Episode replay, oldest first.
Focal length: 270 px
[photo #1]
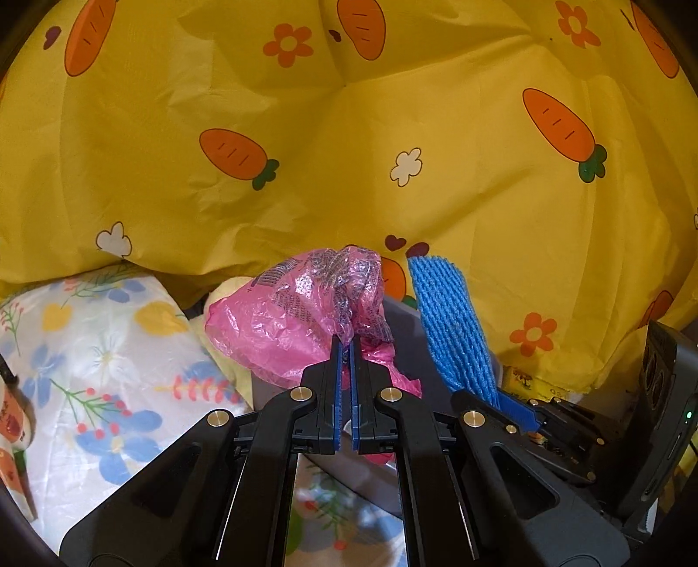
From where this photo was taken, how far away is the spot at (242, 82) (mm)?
327 mm
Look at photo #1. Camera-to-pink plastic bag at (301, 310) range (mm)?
125 mm
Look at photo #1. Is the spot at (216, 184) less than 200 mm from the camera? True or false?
false
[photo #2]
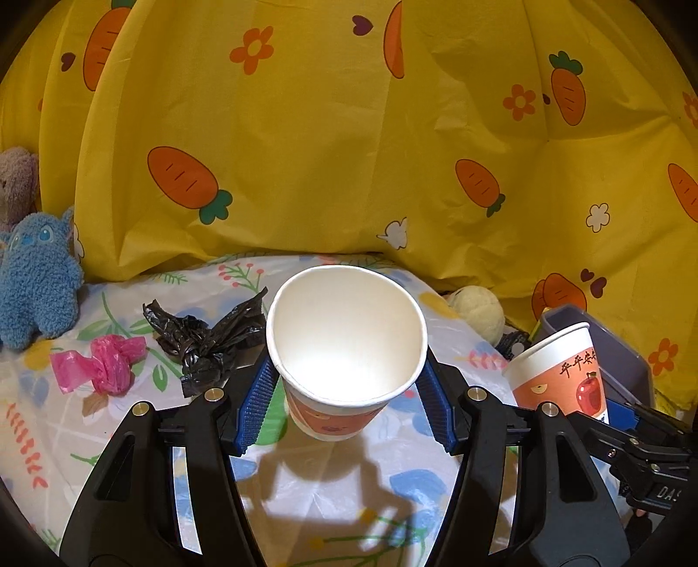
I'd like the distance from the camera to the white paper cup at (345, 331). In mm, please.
124 mm
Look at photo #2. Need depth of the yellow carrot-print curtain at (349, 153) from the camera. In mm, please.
320 mm
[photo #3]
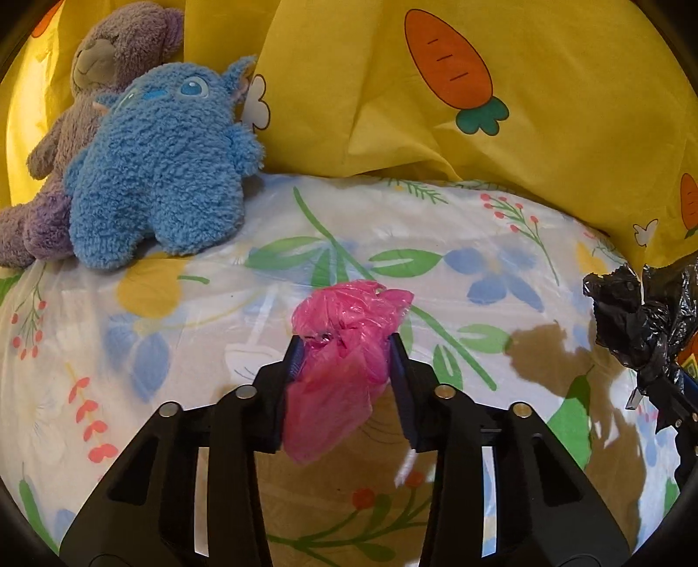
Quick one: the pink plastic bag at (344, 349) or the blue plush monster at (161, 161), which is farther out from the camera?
the blue plush monster
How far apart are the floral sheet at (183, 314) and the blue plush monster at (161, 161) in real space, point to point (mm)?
112 mm
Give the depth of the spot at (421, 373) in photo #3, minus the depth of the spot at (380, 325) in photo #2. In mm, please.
-34 mm
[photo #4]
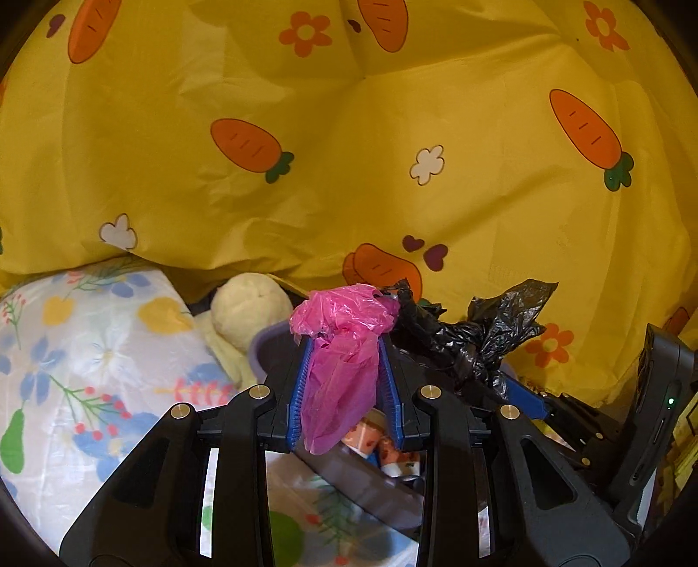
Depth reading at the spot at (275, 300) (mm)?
399 mm
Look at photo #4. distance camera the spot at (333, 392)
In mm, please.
100 mm
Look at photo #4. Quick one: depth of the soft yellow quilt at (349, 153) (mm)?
457 mm
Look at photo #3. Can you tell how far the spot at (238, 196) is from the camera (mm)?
189 mm
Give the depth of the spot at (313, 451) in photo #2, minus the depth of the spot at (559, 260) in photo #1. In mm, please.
-121 mm
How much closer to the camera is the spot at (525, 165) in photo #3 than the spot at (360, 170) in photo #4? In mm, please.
213 mm
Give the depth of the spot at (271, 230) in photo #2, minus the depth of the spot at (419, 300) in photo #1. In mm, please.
213 mm
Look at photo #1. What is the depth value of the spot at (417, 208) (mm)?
404 mm
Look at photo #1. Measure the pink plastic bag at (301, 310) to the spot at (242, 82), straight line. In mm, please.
422 mm
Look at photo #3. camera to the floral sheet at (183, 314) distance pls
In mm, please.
147 mm
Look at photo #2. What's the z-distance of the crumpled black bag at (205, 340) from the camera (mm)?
226 mm
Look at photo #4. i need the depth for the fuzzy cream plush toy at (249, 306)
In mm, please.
370 mm
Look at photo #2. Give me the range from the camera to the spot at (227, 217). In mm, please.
394 mm
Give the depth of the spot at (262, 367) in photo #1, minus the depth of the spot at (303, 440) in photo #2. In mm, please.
-68 mm
